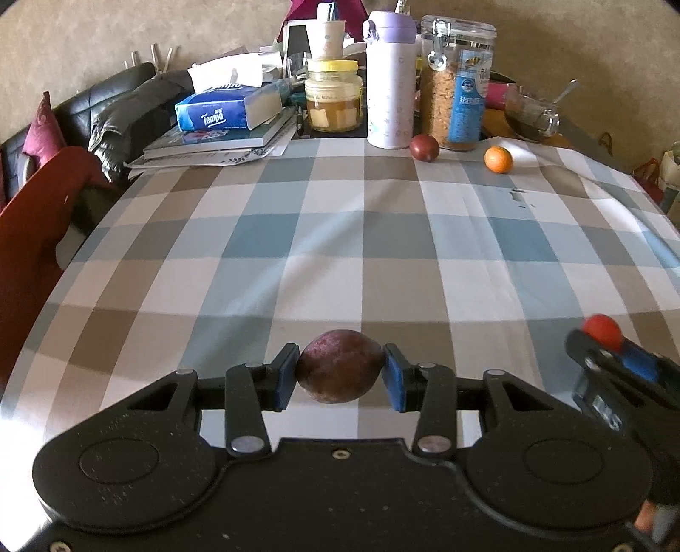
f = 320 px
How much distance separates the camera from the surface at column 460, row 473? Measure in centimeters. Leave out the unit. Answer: 5
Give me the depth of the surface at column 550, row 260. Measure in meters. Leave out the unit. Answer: 0.25
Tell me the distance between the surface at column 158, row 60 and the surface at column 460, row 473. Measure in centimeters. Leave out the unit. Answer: 191
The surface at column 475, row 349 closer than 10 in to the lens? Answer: Yes.
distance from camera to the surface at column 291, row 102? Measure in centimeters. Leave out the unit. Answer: 54
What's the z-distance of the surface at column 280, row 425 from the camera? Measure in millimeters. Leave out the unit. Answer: 172
